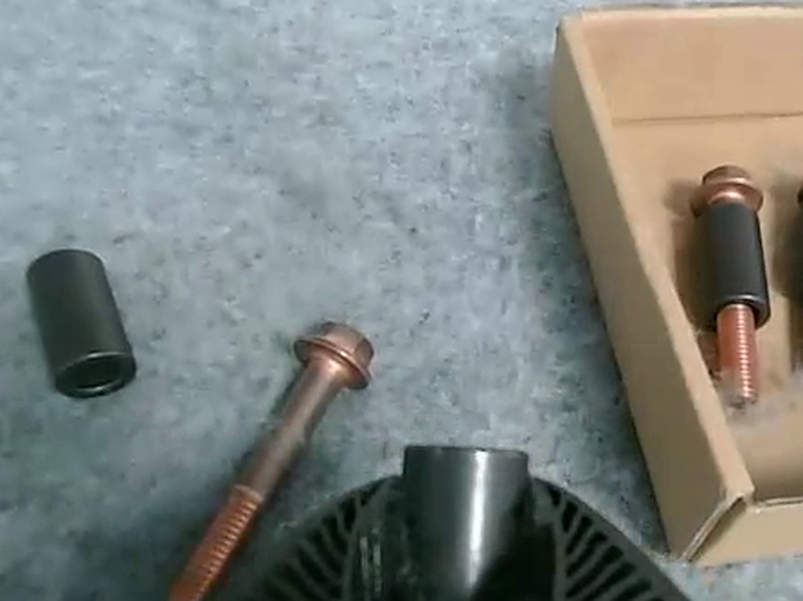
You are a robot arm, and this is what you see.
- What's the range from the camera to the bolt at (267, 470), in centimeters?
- Approximately 18.0 centimeters.
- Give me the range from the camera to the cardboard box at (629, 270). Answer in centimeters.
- Looks like 19.4 centimeters.
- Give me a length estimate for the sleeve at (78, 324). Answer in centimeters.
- It's 3.7 centimeters long.
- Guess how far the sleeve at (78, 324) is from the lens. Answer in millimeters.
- It's 188 millimeters away.
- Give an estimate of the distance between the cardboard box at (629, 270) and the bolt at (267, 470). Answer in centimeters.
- It's about 9.5 centimeters.
